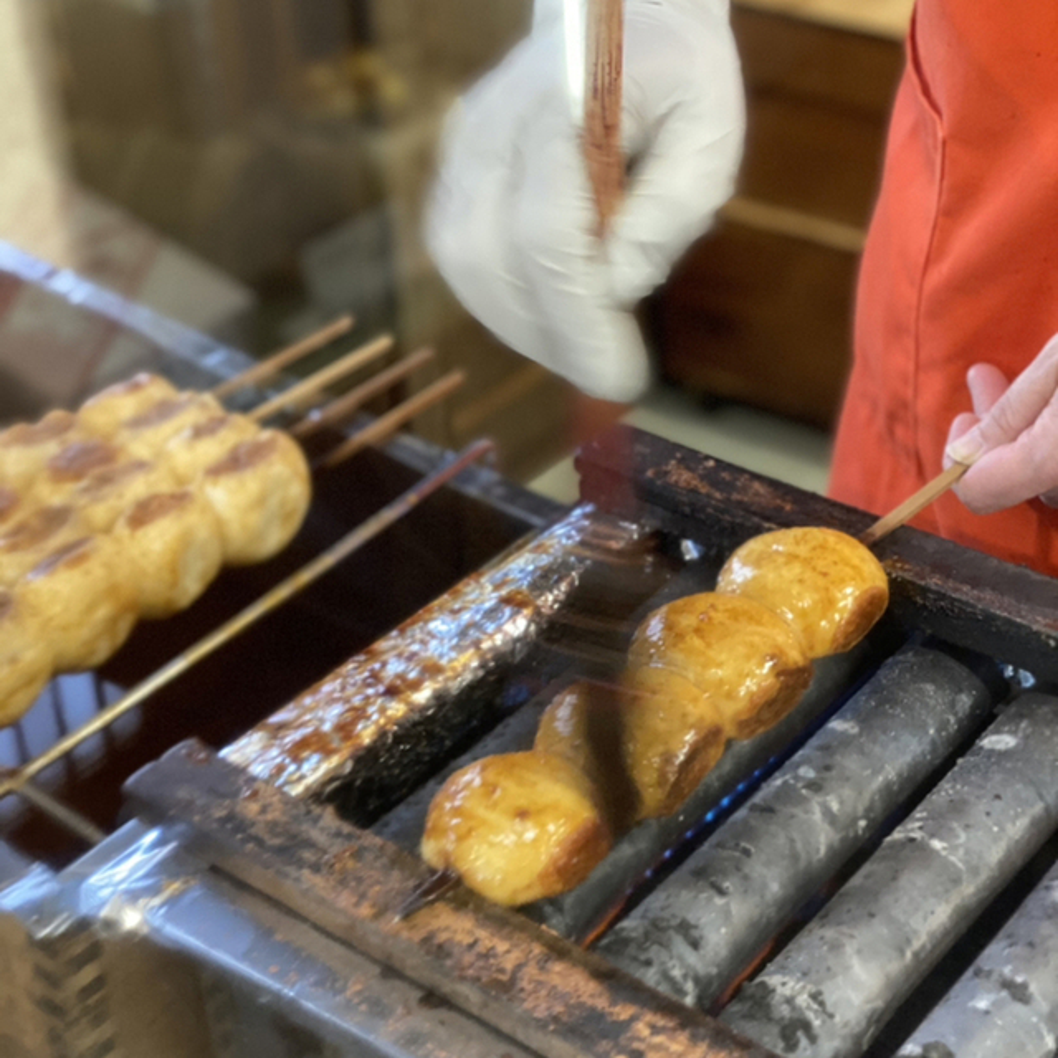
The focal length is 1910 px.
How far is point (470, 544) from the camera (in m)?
0.695
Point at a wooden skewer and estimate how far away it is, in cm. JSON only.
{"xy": [395, 419], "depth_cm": 73.3}
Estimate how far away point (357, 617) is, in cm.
69.0
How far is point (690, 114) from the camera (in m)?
0.478
